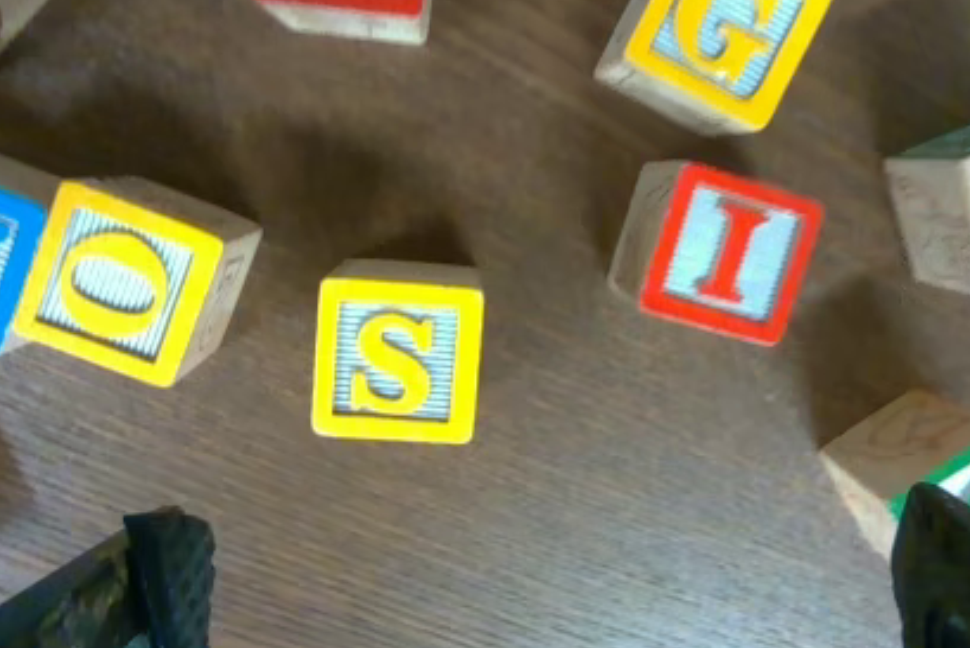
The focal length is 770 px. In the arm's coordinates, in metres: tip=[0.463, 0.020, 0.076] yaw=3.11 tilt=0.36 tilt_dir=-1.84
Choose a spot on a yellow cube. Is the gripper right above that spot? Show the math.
Yellow cube: at (401, 309)
Where the gripper would land: (488, 379)
Gap right in the picture ~ -0.018 m
Gap up in the picture ~ 0.021 m
Picture right, in the arm's axes = (cos(yaw), sin(yaw)) = (cos(3.11), sin(3.11)) = (-1.000, 0.032)
Picture up, in the arm's axes = (-sin(yaw), cos(yaw)) = (-0.032, -1.000)
Move = gap right * picture right + gap up * picture up = -0.018 * (-1.000, 0.032) + 0.021 * (-0.032, -1.000) = (0.017, -0.022) m
Goal = tip + move = (0.463, 0.020) + (0.017, -0.022) = (0.480, -0.002) m
Distance to move = sqrt(0.017**2 + (-0.022)**2) = 0.028 m
Lined up (within 0.02 m)? 0.028 >= 0.02, so no
